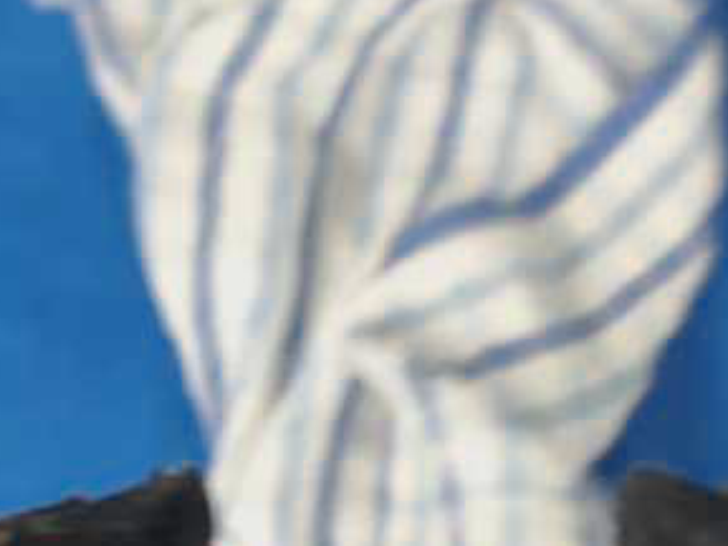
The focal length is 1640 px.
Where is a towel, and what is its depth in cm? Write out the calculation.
Position in the image: (405, 51)
Endpoints: (145, 267), (709, 267)
Size in the image = 709 - 145 = 564 px
Physical size: about 11.3 cm
Distance = focal length * physical size / size in the image = 1640 * 11.3 / 564 = 32.9 cm
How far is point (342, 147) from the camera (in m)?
0.33
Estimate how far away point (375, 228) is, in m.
0.32
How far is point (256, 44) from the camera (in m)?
0.33
